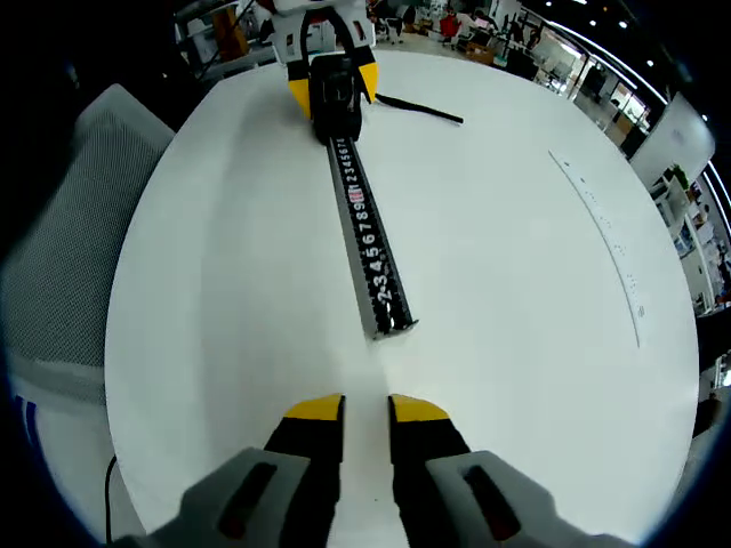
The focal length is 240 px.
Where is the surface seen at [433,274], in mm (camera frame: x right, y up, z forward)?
(44, 5, 161)

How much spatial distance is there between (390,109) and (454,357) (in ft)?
0.940

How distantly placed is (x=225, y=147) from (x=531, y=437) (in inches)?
15.93

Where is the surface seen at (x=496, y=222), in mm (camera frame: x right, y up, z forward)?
(108, 51, 182)

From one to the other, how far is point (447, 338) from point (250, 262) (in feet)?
0.478

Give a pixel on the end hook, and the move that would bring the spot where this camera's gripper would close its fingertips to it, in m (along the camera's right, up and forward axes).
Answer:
(391,329), offset (0.009, 0.034, 0.012)

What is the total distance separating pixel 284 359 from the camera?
137mm

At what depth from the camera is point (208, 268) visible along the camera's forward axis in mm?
158

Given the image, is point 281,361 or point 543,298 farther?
point 543,298

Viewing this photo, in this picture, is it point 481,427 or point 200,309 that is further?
point 200,309

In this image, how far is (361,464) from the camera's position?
0.113 metres

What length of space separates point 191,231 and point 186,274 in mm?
44

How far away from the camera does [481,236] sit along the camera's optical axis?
175mm

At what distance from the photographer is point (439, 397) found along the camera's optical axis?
0.130 m

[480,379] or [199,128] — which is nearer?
[480,379]

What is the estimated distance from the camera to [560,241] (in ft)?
0.591

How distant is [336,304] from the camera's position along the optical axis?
5.97 inches

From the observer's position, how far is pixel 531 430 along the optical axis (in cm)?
11.7
